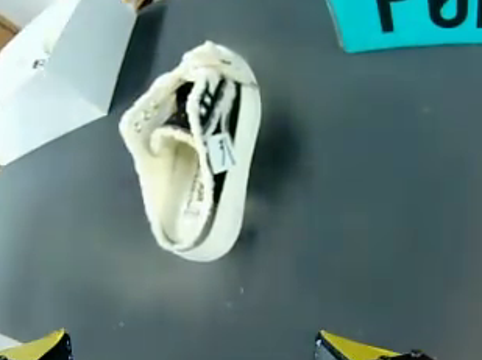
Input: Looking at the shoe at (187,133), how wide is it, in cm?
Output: 12.5 cm
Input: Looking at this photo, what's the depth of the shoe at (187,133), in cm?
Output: 29.2 cm
